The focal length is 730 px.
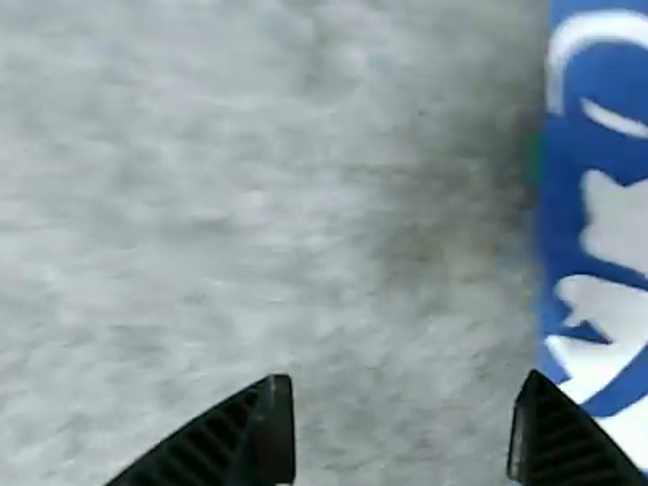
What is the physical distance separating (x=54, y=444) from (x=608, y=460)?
0.393 feet

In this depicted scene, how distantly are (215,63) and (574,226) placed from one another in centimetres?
7.0

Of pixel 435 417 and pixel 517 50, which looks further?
pixel 435 417

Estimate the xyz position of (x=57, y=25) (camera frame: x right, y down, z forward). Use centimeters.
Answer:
(-4.2, -3.4, 11.8)

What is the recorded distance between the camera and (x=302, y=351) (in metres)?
0.150

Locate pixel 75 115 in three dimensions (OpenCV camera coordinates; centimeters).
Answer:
(-4.2, -2.1, 12.5)

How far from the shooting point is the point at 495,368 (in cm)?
15.3

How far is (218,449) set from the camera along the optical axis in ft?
0.346

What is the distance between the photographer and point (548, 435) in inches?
4.23

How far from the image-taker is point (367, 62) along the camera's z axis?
120 mm

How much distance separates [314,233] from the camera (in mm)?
136

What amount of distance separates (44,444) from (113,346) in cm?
3.5

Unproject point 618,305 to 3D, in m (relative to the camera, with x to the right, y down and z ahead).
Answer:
(0.057, 0.012, 0.144)

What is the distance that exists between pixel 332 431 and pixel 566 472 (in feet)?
0.235

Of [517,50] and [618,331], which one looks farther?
[618,331]

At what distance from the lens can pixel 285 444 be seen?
11.8 cm

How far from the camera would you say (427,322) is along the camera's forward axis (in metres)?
0.146

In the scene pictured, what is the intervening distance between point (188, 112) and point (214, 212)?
0.019 meters

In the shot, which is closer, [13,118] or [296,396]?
[13,118]

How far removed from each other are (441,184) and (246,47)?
41 mm

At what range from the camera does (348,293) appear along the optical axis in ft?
0.469
